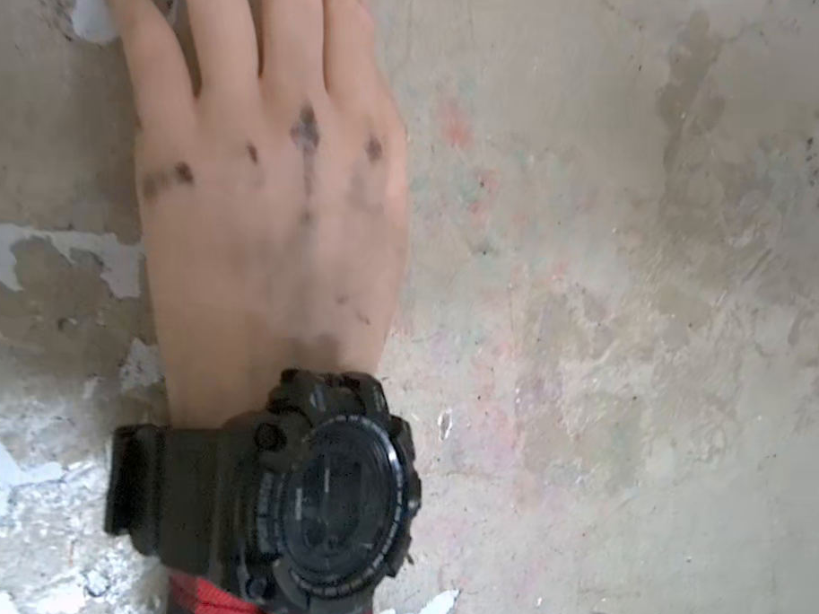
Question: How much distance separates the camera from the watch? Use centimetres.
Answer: 13.5cm

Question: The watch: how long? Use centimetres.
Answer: 7.5cm

